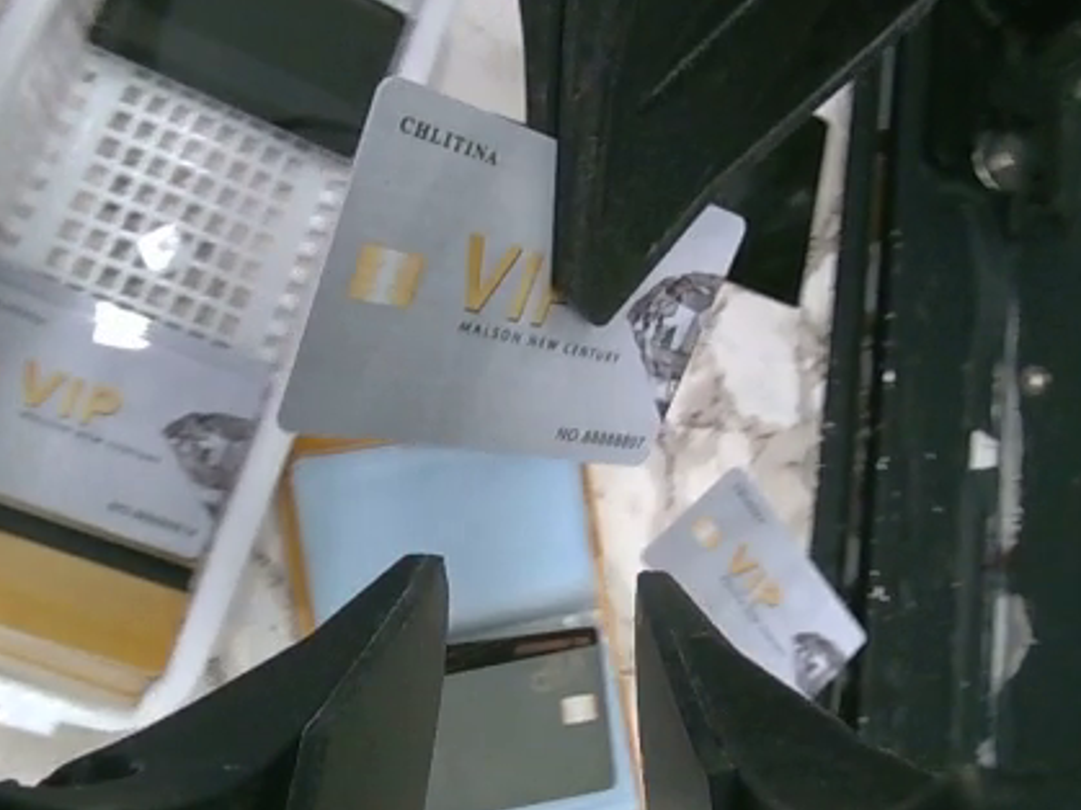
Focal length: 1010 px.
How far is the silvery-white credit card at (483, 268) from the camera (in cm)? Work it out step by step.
Real size: about 5.5 cm
Edges: (467, 448), (498, 114)
Size in pixels = sqrt((498 - 467)^2 + (448 - 114)^2) = 335 px
Depth = focal length * real size / size in pixels = 1010 * 5.5 / 335 = 16.6 cm
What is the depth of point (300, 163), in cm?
33.0
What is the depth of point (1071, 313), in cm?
45.3
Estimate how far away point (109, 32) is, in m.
0.303
